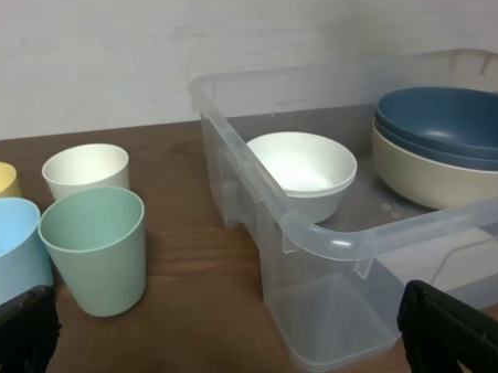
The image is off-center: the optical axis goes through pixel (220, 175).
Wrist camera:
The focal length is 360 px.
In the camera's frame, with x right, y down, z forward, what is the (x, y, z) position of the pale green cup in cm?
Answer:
(-11.1, 4.6, 31.0)
